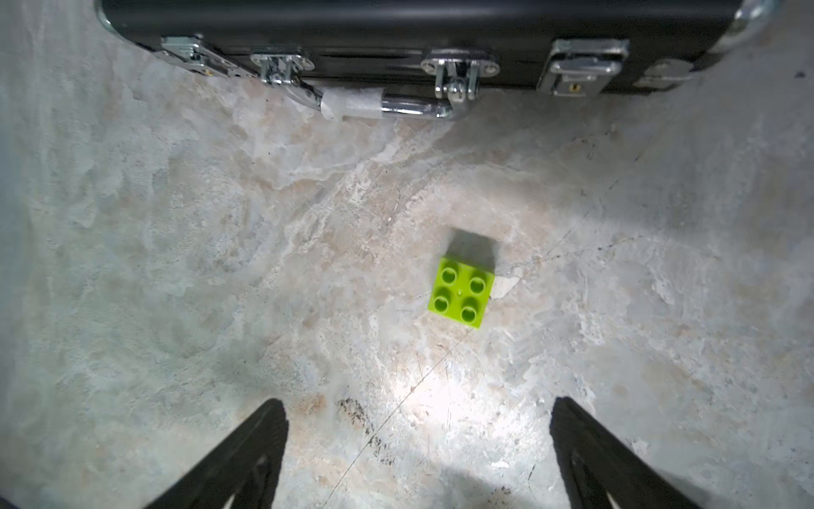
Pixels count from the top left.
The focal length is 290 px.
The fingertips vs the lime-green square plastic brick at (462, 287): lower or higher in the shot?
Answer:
lower
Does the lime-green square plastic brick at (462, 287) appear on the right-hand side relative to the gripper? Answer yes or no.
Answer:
yes
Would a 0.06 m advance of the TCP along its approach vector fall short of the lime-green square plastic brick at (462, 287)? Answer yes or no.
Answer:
yes
